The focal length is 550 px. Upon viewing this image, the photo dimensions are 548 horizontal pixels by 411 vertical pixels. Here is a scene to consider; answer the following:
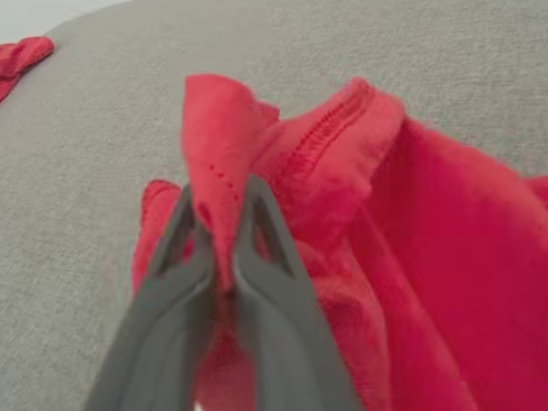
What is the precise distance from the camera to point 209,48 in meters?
0.343

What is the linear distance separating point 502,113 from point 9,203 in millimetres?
266

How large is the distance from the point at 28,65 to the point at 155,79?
0.203m

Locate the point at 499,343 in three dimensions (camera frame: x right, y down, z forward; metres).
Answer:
(0.056, 0.034, 0.144)

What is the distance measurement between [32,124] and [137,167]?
0.149 m

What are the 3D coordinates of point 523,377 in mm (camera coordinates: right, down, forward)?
(59, 41, 140)

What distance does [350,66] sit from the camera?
0.267 meters

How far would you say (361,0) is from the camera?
1.035 ft

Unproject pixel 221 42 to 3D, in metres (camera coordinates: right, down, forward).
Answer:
(-0.033, -0.105, 0.344)

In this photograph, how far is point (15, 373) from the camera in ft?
0.769

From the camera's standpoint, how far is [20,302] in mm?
258

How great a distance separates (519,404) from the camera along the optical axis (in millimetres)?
138

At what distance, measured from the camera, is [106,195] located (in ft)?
0.915

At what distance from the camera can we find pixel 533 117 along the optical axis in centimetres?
20.4

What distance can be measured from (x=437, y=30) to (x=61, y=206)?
0.213m

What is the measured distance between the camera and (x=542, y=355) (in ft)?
0.455
